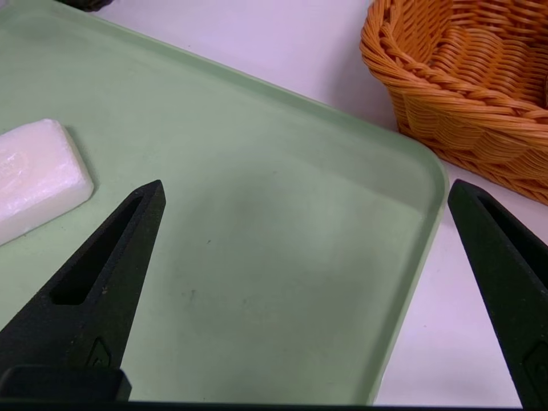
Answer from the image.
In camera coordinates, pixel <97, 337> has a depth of 7.3 cm.
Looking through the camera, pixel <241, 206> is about 23.7 cm away.
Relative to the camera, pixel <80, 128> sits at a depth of 26.7 cm.
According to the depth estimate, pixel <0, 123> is 26.9 cm from the camera.
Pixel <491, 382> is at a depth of 19.5 cm.
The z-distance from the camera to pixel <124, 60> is 29.6 cm.
